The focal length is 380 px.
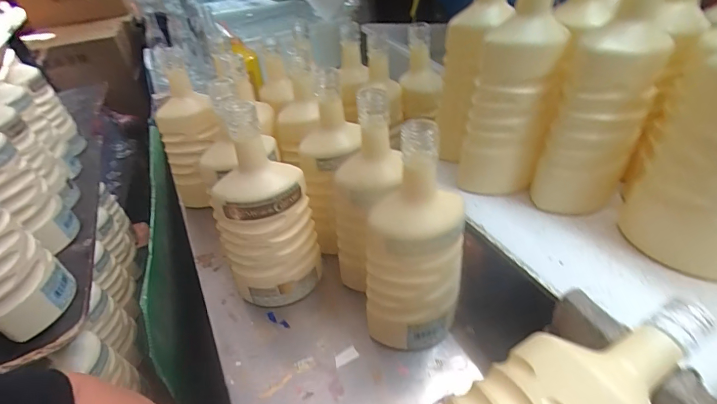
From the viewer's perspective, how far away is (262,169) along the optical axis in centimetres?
39.3

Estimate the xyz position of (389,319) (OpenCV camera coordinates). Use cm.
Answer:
(3.3, 12.3, 39.6)

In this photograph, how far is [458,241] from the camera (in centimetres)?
35.7

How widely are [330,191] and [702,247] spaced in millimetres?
366

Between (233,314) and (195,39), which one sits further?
(195,39)

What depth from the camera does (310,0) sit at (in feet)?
3.166

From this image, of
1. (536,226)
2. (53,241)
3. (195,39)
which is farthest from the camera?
(195,39)

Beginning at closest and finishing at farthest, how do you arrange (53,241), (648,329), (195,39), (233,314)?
(648,329) < (233,314) < (53,241) < (195,39)

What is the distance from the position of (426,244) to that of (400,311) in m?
0.089

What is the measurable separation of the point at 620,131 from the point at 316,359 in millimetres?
386

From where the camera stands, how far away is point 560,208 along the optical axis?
0.410m

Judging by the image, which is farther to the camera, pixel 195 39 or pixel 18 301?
pixel 195 39

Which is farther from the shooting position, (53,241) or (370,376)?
(53,241)

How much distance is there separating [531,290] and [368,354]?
19.4 centimetres

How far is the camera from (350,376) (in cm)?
40.6

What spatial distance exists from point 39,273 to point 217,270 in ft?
0.651

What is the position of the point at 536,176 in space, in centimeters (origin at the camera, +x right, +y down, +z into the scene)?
(19.7, -2.8, 41.6)

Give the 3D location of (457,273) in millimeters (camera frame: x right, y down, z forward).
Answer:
(101, 72, 381)

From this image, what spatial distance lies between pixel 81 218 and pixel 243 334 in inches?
14.39

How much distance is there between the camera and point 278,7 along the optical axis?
101.6 cm

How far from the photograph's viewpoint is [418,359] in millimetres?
421

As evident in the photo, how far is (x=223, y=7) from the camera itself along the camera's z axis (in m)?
1.017

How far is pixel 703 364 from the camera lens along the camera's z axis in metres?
0.262
